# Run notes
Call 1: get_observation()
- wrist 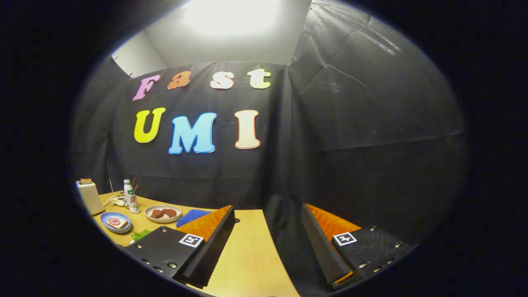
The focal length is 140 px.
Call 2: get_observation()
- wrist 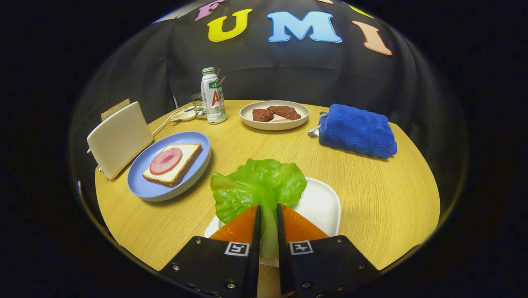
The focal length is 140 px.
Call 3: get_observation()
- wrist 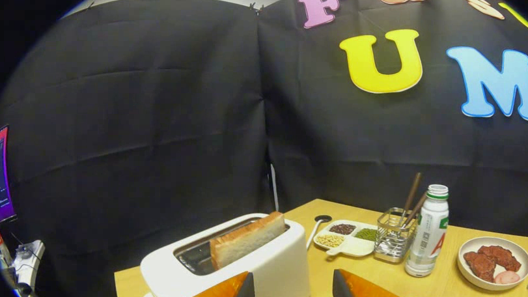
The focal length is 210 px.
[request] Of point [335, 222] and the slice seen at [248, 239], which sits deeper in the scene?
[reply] That's point [335, 222].
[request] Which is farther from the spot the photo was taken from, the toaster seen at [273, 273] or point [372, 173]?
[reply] That's point [372, 173].
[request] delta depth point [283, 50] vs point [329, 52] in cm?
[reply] Estimated 18.8 cm.
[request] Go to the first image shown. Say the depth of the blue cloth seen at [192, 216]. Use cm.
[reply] The camera is 41.6 cm from the blue cloth seen at [192, 216].
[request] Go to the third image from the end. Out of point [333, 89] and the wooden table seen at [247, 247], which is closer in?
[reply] The wooden table seen at [247, 247] is closer.
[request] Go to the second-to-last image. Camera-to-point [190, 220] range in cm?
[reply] Maybe 14.0 cm.
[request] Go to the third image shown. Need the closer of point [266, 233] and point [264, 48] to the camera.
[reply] Point [266, 233] is in front.
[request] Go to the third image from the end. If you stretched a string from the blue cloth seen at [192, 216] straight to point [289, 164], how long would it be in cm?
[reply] ~68.3 cm
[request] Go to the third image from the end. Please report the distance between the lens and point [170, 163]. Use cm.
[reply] Roughly 74.0 cm from the viewpoint.
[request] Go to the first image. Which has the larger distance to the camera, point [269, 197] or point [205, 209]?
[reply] point [269, 197]
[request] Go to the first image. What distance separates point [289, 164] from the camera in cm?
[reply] About 89.9 cm.
